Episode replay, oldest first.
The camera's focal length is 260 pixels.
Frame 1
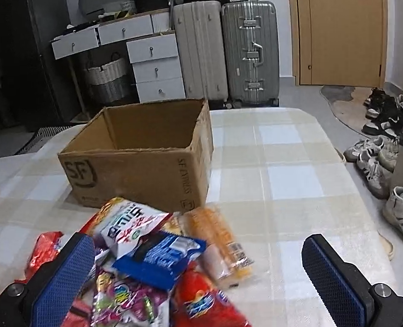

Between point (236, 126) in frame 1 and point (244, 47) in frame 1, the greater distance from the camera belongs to point (244, 47) in frame 1.
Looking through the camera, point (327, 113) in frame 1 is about 1.67m away.
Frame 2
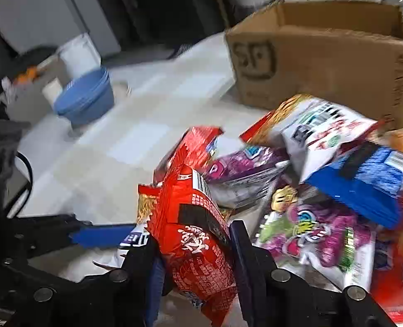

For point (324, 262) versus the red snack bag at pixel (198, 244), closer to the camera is the red snack bag at pixel (198, 244).
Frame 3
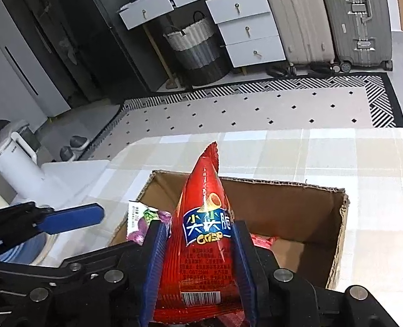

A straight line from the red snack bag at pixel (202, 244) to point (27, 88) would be 3.80m long.
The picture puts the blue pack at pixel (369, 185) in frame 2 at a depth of 0.14m.
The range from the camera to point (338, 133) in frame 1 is 1.44m.
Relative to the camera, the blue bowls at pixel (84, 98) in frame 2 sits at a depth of 0.56m.
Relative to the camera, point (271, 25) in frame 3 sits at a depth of 1.40m.
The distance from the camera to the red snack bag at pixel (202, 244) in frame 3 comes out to 0.11m.
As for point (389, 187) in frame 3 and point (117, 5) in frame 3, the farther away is point (117, 5) in frame 3.
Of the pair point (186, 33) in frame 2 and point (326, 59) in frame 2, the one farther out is point (186, 33) in frame 2.
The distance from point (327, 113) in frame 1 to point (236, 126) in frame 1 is 1.40m.
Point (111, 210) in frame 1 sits 0.32m from the camera.
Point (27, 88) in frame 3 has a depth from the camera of 2.84m.
